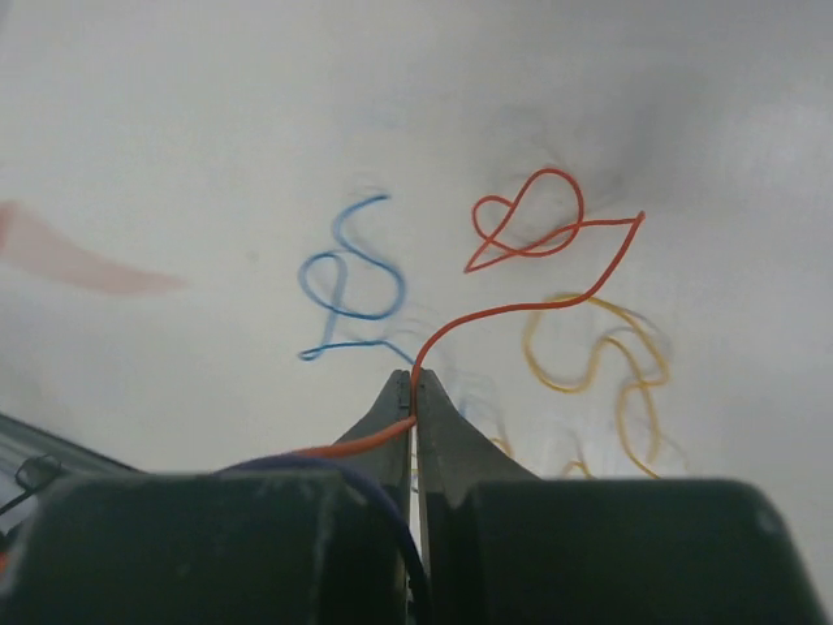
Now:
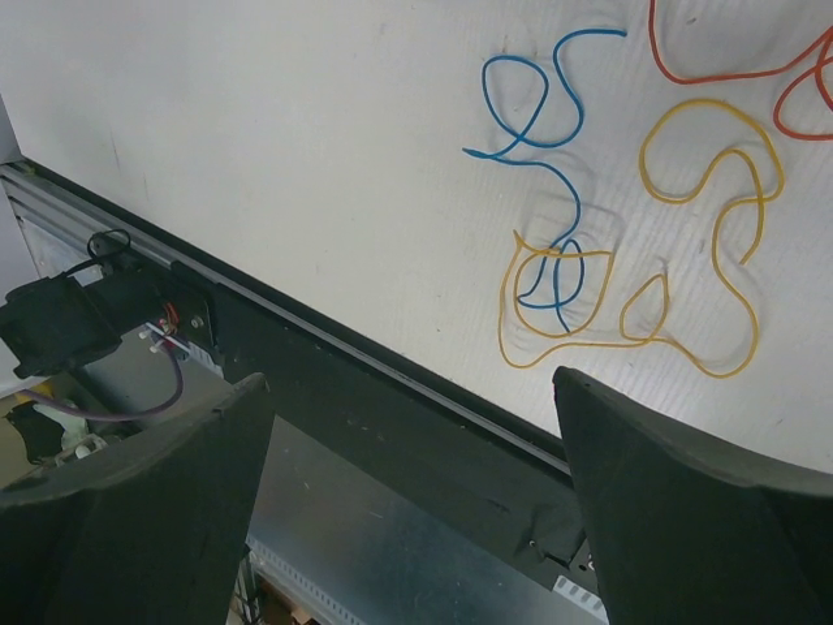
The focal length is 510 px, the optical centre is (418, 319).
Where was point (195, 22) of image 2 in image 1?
[86, 258]
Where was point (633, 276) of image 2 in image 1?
[552, 463]
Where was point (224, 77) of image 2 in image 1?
[120, 303]
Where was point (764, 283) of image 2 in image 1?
[683, 460]
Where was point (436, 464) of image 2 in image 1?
out of view
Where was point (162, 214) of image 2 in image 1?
[85, 430]
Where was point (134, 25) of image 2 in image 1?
[31, 264]
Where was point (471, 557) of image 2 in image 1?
out of view
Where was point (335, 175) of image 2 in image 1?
[241, 385]
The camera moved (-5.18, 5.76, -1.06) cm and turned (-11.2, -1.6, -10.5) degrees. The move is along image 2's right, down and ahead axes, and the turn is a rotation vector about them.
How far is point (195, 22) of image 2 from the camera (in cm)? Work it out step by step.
Match in image 1: (86, 258)
Lens distortion: small
With the camera's turn undone = (86, 258) rotated by (11.2, 1.6, 10.5) degrees = (115, 94)
Disparity in x = 115 - 195 = -80 px
Pixels from centre = 115 - 418 = -303 px
Depth = (focal length × move right - pixels from centre × move ahead) / disparity = (510 × (-5.18) - (-303) × (-1.06)) / (-80) = (-2641.8 - 321.18) / (-80) = -2962.98 / (-80) = 37.0 cm
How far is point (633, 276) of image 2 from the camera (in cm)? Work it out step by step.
Match in image 1: (552, 463)
Lens distortion: small
With the camera's turn undone = (552, 463) rotated by (11.2, 1.6, 10.5) degrees = (543, 383)
Disparity in y = 383 - 276 = 107 px
Pixels from centre = 383 - 319 = 64 px
Depth = (focal length × move down - pixels from centre × move ahead) / disparity = (510 × 5.76 - 64 × (-1.06)) / 107 = (2937.6 - (-67.84)) / 107 = 3005.44 / 107 = 28.1 cm
